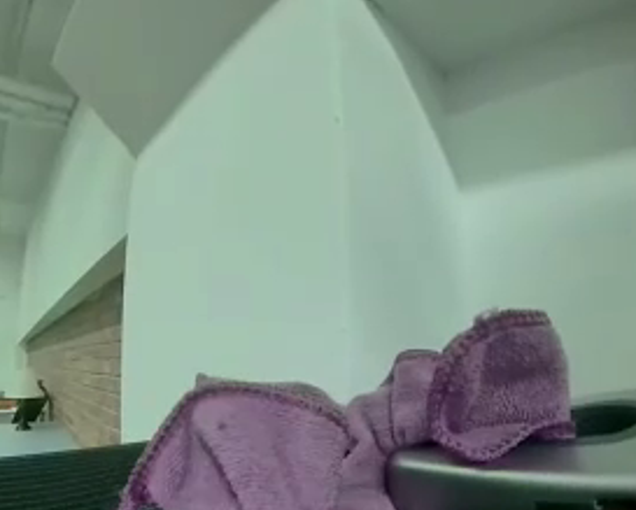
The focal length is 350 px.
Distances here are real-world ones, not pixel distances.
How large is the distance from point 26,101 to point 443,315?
9.036 ft

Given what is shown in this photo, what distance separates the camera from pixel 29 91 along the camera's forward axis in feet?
6.03

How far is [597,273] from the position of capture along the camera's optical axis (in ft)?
0.89

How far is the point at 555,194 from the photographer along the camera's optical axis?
31.0cm

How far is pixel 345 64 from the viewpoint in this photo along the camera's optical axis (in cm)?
25.0

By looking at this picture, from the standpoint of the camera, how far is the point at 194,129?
400 millimetres

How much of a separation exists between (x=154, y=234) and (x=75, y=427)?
1.58 meters

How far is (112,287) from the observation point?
112.4 centimetres

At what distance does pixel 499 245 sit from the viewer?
0.34m

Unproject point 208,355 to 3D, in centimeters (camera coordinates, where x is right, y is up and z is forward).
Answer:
(-9.7, -8.6, 29.1)

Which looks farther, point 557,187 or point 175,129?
point 175,129

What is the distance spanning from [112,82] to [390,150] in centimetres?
43.1

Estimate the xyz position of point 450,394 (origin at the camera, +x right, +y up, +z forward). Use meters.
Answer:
(0.040, -0.039, 0.094)

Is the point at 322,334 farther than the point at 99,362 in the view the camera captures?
No

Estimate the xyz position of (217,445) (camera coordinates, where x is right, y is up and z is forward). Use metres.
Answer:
(-0.027, -0.051, 0.083)

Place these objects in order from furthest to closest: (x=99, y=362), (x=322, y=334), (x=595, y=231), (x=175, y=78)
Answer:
(x=99, y=362) → (x=175, y=78) → (x=595, y=231) → (x=322, y=334)

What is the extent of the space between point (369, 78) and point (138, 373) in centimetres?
41.5

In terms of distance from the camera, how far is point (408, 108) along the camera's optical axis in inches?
12.45

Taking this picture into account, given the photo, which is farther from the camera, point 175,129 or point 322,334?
point 175,129

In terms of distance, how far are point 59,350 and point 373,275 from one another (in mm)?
2281

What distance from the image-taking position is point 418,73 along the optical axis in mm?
359

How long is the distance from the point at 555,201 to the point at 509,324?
0.920 ft

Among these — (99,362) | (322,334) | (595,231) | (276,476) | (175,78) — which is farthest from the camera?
(99,362)
